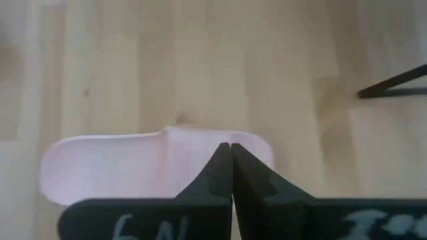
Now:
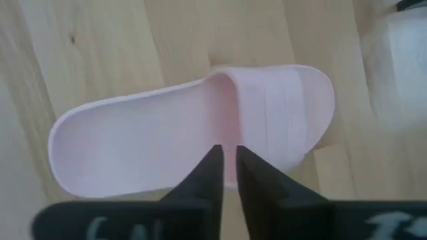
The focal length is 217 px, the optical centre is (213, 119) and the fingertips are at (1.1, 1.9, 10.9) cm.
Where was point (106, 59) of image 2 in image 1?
[103, 108]
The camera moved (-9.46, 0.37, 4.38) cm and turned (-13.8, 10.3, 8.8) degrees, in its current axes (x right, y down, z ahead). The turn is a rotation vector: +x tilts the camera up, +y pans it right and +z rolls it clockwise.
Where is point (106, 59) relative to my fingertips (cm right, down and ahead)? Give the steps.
In image 1: (103, 108)
Lens distortion: small
Corrected for the turn = (103, 108) rotated by (13.8, -10.3, -8.8) degrees = (38, 73)
Parallax in x = 38 - 106 = -68 px
Pixels from centre = 38 - 213 = -175 px
Depth = (focal length * move right - pixels from centre * move ahead) / parallax = (217 * (-9.46) - (-175) * 4.38) / (-68) = (-2052.82 - (-766.5)) / (-68) = -1286.32 / (-68) = 18.9 cm
Right of the camera = (x - centre x) * depth / focal length = (106 - 213) * 18.9 / 217 = -9.3 cm
Down from the camera = (y - centre y) * depth / focal length = (59 - 119) * 18.9 / 217 = -5.2 cm
From the fingertips = (right, down, depth) - fingertips = (-9.3, -5.2, 18.9) - (1.1, 1.9, 10.9) = (-10.4, -7.1, 8.0) cm
Between the fingers? no
